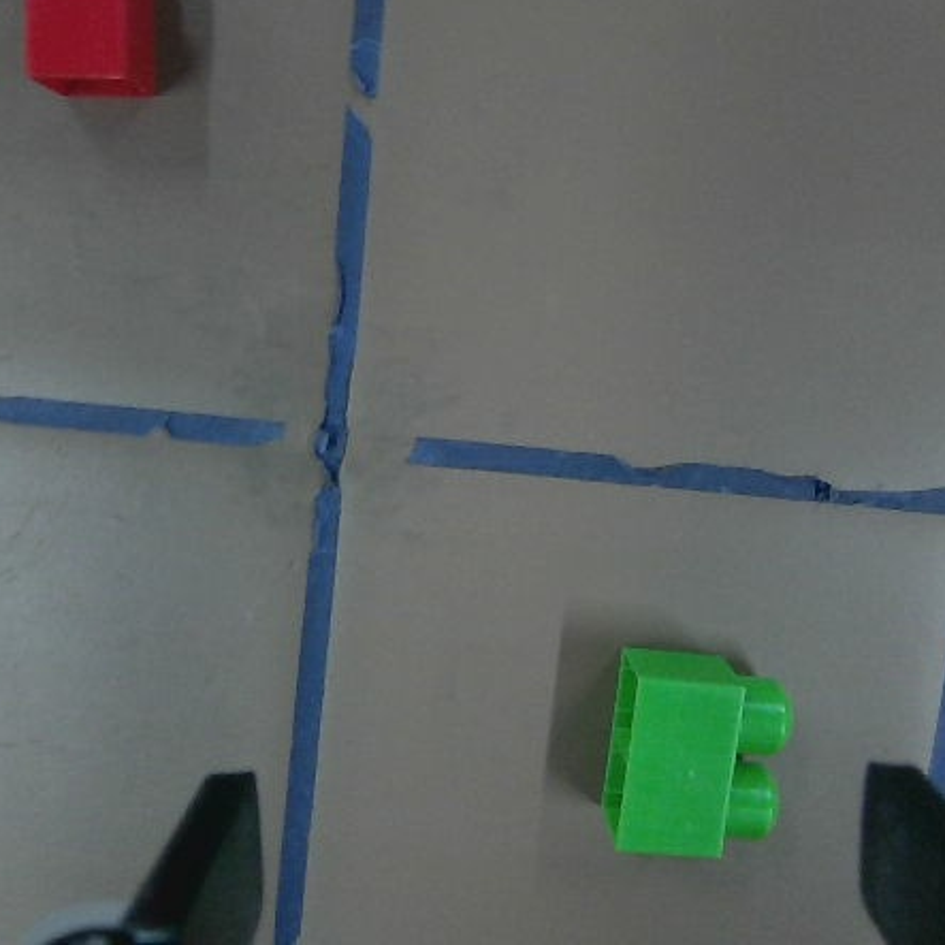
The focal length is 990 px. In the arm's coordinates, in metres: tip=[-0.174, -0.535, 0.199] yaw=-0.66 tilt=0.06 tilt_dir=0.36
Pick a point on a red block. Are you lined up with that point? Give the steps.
Red block: pixel (90, 1)
Going straight down, the gripper lands at: (500, 557)
Error right in the picture ≈ -0.124 m
Error up in the picture ≈ 0.184 m
Picture right, in the arm's axes = (cos(yaw), sin(yaw)) = (cos(-0.66), sin(-0.66)) = (0.790, -0.613)
Picture up, in the arm's axes = (-sin(yaw), cos(yaw)) = (0.613, 0.790)
Move = error right * picture right + error up * picture up = -0.124 * (0.790, -0.613) + 0.184 * (0.613, 0.790) = (0.015, 0.221) m
New position = tip + move = (-0.174, -0.535) + (0.015, 0.221) = (-0.159, -0.314) m
Length of the move = sqrt(0.015^2 + 0.221^2) = 0.222 m
Lined up (within 0.02 m)? 0.222 >= 0.02, so no
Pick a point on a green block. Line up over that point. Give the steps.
Green block: pixel (679, 794)
Going straight down, the gripper lands at: (500, 557)
Error right in the picture ≈ 0.058 m
Error up in the picture ≈ -0.079 m
Picture right, in the arm's axes = (cos(yaw), sin(yaw)) = (cos(-0.66), sin(-0.66)) = (0.790, -0.613)
Picture up, in the arm's axes = (-sin(yaw), cos(yaw)) = (0.613, 0.790)
Move = error right * picture right + error up * picture up = 0.058 * (0.790, -0.613) + (-0.079) * (0.613, 0.790) = (-0.003, -0.098) m
New position = tip + move = (-0.174, -0.535) + (-0.003, -0.098) = (-0.177, -0.633) m
Length of the move = sqrt((-0.003)^2 + (-0.098)^2) = 0.098 m
Lined up before moving (within 0.02 m)? 0.098 >= 0.02, so no
